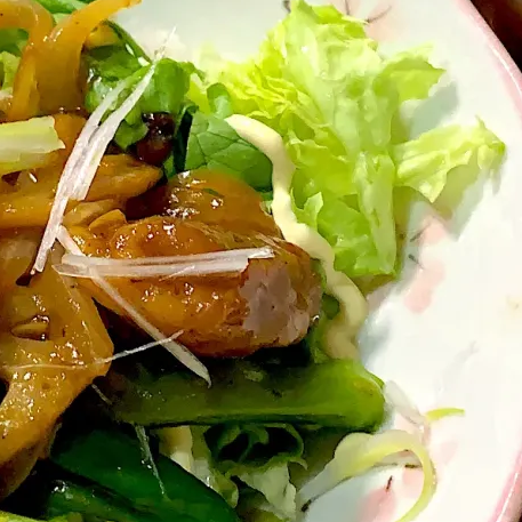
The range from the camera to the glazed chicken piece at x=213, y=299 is 29 cm.
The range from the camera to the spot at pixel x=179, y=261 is 30 cm.
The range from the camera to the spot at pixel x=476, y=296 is 30 cm.
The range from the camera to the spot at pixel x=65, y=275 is 30 cm.
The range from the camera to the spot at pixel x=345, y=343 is 31 cm.
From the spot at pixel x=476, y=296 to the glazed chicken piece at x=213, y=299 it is 5 cm.
